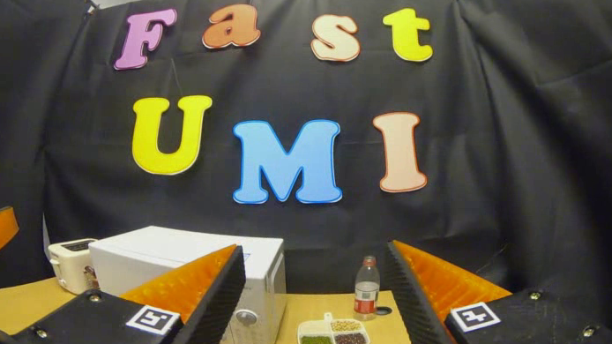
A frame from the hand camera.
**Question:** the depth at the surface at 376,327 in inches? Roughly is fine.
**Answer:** 23 inches

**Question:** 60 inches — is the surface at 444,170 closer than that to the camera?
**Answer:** yes

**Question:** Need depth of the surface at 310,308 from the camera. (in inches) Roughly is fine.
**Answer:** 28 inches

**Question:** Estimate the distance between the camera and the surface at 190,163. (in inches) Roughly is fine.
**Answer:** 34 inches

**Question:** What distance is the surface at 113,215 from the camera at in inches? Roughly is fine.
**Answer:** 34 inches

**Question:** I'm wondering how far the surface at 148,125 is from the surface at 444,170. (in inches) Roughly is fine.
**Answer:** 40 inches

